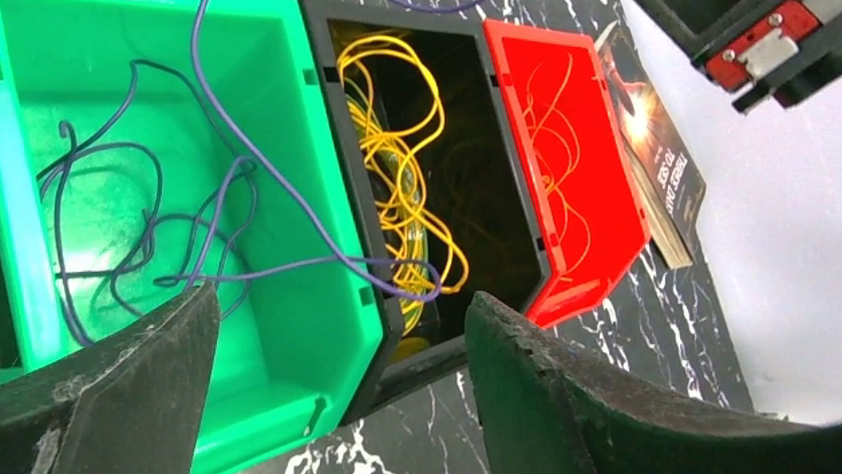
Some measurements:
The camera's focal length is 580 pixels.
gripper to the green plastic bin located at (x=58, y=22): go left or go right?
Left.
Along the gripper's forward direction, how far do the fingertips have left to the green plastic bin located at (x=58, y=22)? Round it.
Roughly 9 cm.
